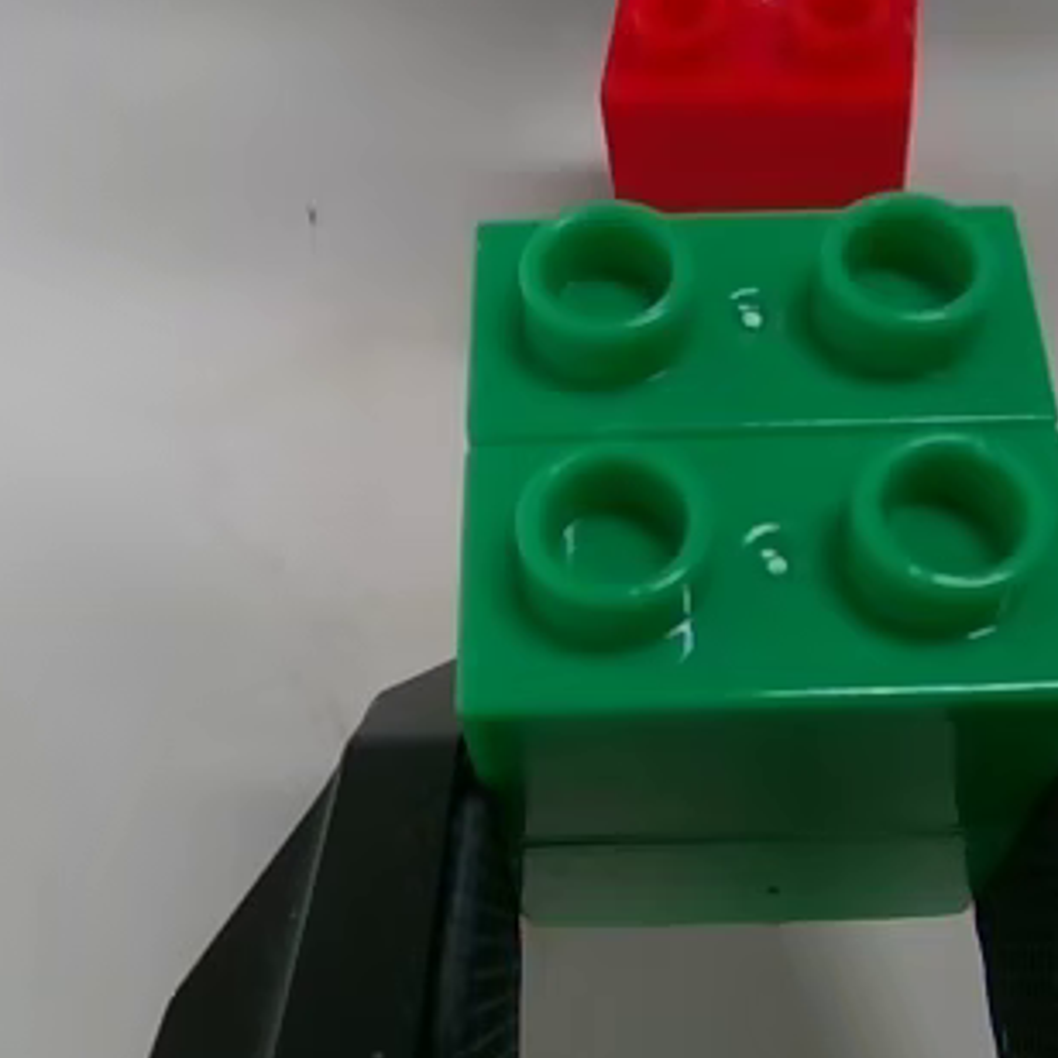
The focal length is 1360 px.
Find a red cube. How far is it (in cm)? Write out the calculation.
Location: (757, 87)
Opposite edges: (613, 41), (915, 41)
Span in the image = 915 - 613 = 302 px
True span ≈ 3.0 cm
Depth = focal length * true span / span in the image = 1360 * 3.0 / 302 = 13.5 cm
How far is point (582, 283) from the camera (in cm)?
8.8
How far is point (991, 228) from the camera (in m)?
0.088
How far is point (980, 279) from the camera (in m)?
0.082
